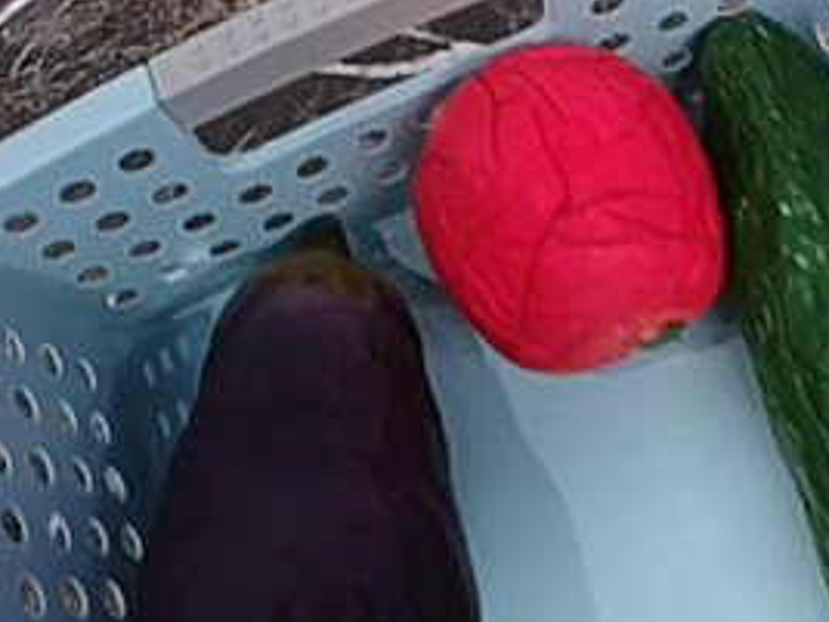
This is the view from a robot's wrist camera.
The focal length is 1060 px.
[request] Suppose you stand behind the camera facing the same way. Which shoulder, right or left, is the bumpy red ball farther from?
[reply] left
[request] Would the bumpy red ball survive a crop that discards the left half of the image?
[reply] yes
